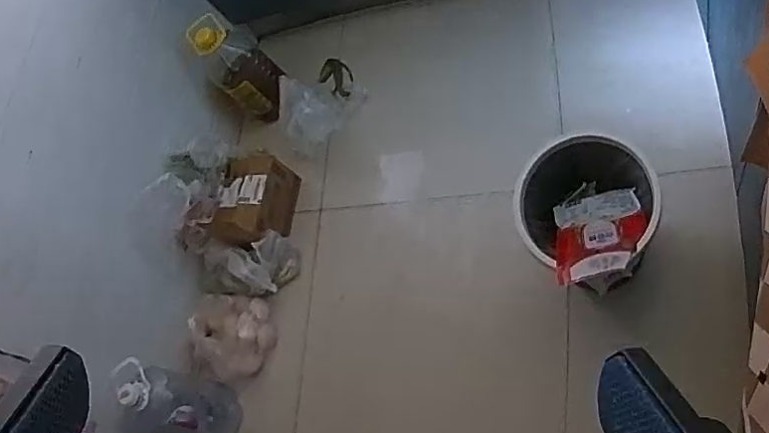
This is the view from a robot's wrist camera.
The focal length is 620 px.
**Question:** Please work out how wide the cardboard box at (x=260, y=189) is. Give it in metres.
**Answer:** 0.183 m

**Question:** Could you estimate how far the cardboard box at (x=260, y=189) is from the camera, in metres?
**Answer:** 1.418 m

